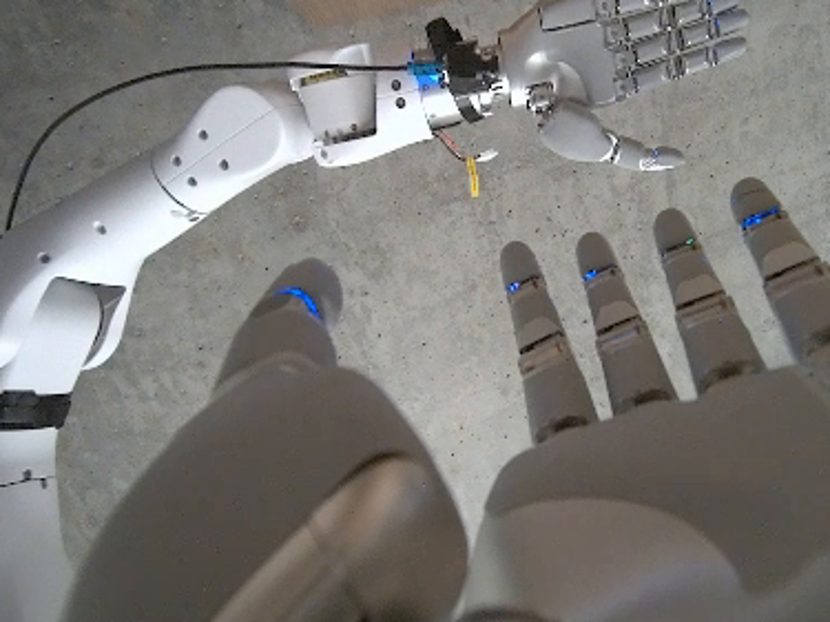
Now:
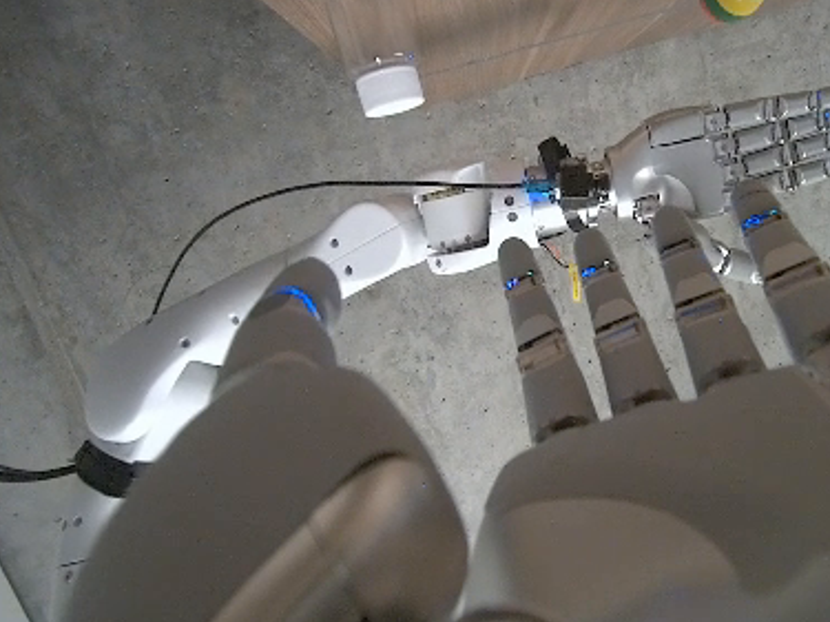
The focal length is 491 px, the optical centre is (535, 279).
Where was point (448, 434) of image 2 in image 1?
[386, 369]
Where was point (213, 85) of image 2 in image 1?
out of view
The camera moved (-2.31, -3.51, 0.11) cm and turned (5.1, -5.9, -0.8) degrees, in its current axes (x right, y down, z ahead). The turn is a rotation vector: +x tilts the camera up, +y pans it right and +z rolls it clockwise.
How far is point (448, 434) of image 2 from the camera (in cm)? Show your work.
Same point in image 1: (386, 369)
Lens distortion: small, but non-square pixels can throw off triangulation
Depth ~ 93.3 cm
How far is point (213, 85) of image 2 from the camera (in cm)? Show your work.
Same point in image 1: out of view, so can't triangulate
Depth ~ 80.1 cm
